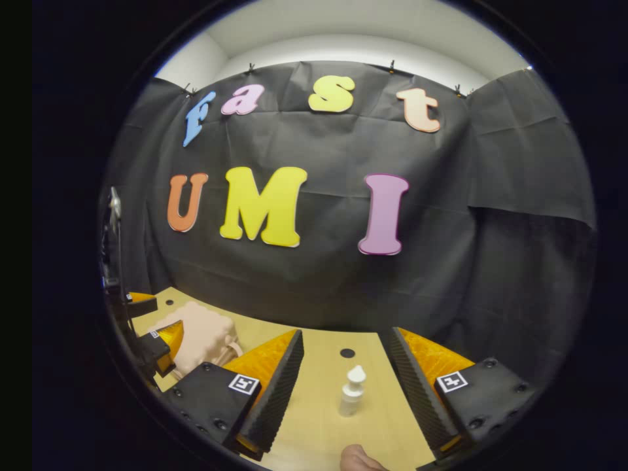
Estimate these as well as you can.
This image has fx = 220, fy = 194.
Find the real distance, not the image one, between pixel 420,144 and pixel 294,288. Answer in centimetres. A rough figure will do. Best guess: 80 cm.
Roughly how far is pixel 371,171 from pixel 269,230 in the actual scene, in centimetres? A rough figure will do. My estimate is 44 cm.
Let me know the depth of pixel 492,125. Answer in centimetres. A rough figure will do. Depth: 51 cm.
